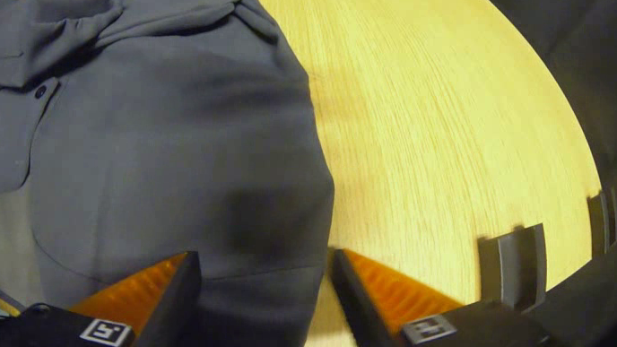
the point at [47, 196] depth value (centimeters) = 12.7
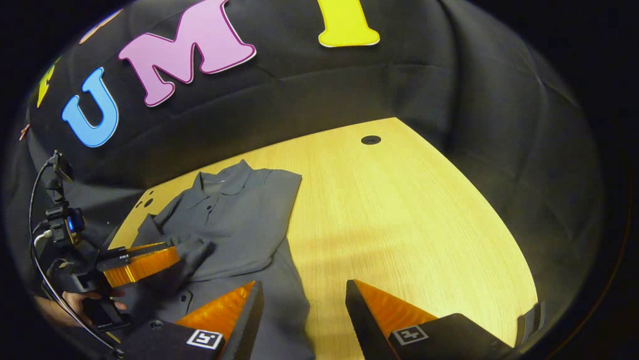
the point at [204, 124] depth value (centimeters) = 52.0
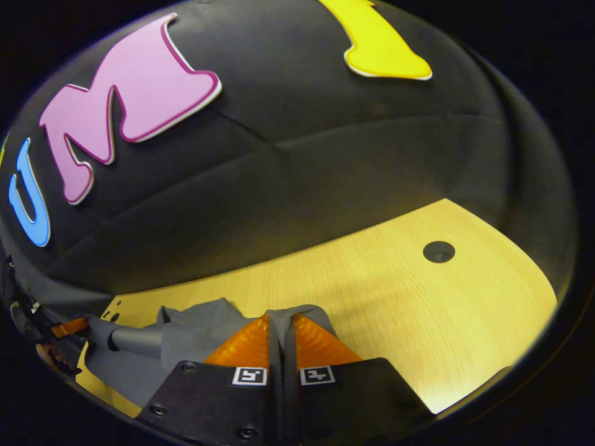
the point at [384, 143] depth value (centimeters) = 25.6
